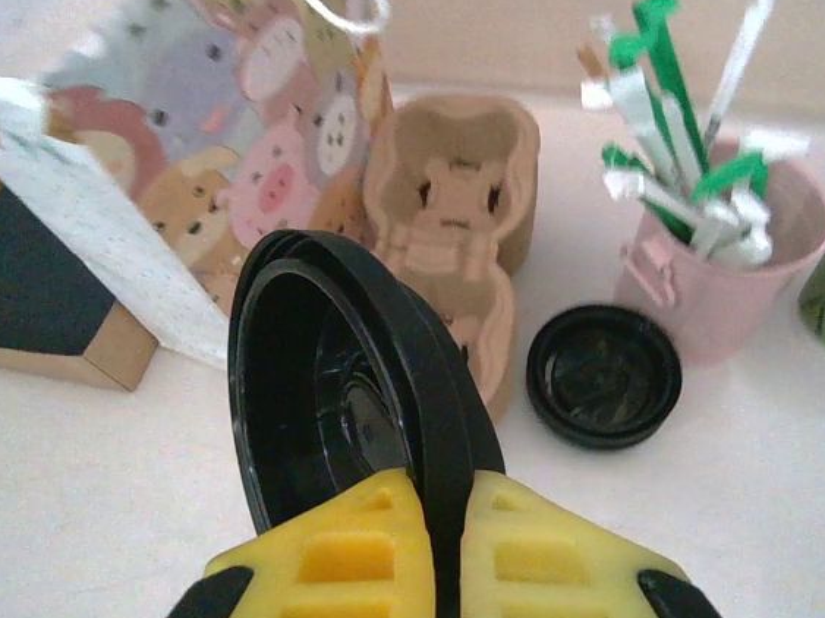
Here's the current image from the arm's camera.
**Placing a thin print of this photo face down on a lightbox and looking down through the paper, which side would the lid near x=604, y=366 appear on: left or right?**
left

**Would the pink cup appear on the right or left if this photo were shown mirrored?**
left

**Is the claim 'the pink cup is not on the left side of the photo' correct?**
yes

